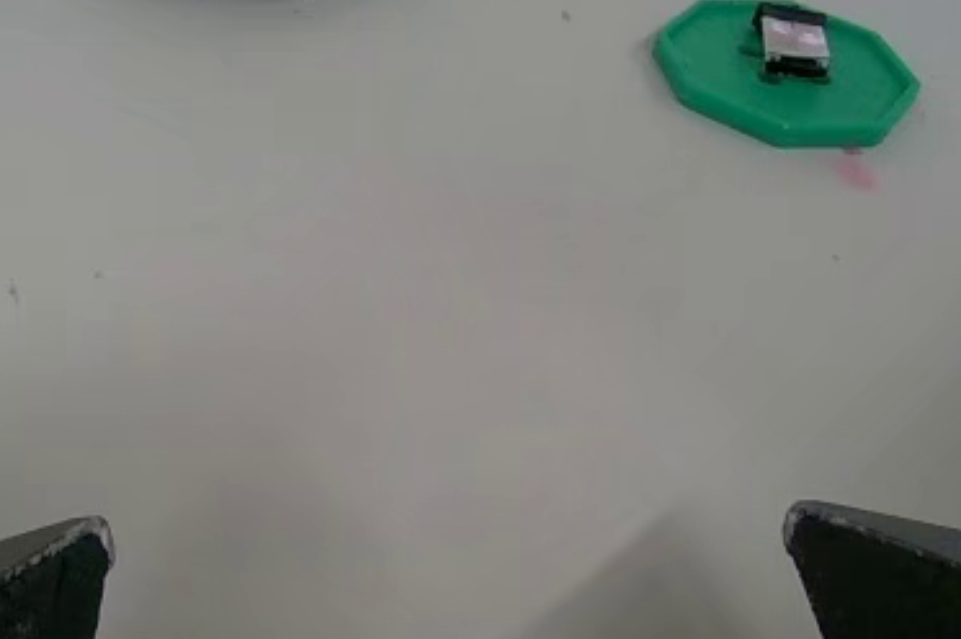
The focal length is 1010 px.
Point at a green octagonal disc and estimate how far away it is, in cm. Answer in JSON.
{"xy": [707, 50], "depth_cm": 19.0}
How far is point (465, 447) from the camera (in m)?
0.128
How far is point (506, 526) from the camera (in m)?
0.120
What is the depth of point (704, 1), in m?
0.197
